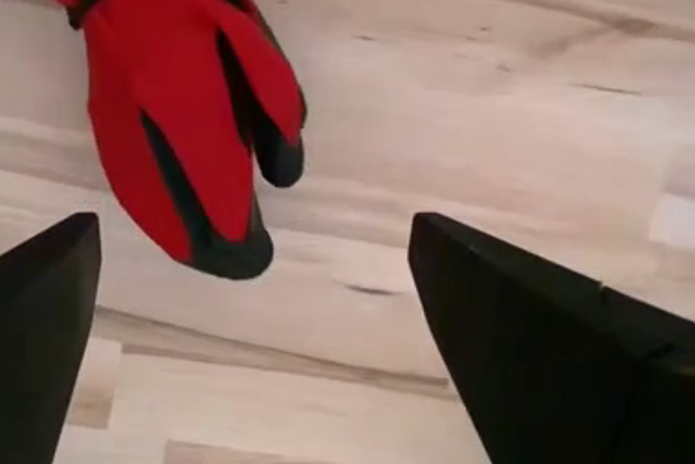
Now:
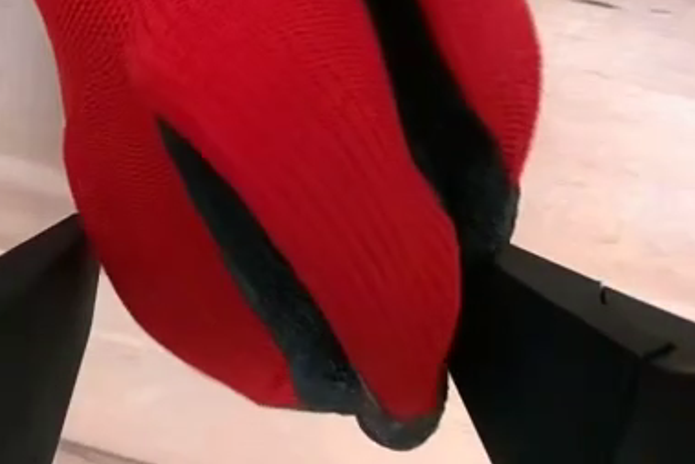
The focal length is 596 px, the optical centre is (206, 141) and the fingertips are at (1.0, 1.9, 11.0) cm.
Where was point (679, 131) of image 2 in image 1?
[415, 102]
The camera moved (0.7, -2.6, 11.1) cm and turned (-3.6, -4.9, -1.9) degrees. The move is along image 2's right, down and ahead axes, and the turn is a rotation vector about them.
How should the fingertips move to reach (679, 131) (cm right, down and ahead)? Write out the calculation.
In image 1: (415, 102)
Lens distortion: small
Without the rotation = (415, 102) rotated by (3.6, 4.9, 1.9) degrees = (477, 70)
Parallax in x = 477 - 679 = -202 px
Pixels from centre = 477 - 206 = 271 px
Depth = (focal length * move right - pixels from centre * move ahead) / parallax = (596 * 0.7 - 271 * 11.1) / (-202) = (417.2 - 3008.1) / (-202) = -2590.9 / (-202) = 12.8 cm
Right of the camera = (x - centre x) * depth / focal length = (679 - 206) * 12.8 / 596 = 10.2 cm
Down from the camera = (y - centre y) * depth / focal length = (131 - 141) * 12.8 / 596 = -0.2 cm
From the fingertips = (right, down, depth) - fingertips = (10.2, -0.2, 12.8) - (1.0, 1.9, 11.0) = (9.2, -2.1, 1.8) cm
Is that point where the fingertips would close? no
